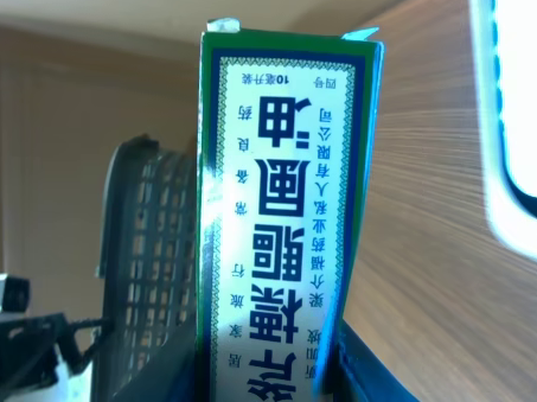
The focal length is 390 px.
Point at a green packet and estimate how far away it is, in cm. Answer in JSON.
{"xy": [289, 83], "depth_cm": 6.9}
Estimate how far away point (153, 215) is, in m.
0.511
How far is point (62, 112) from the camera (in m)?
0.844
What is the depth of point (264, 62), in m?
0.069
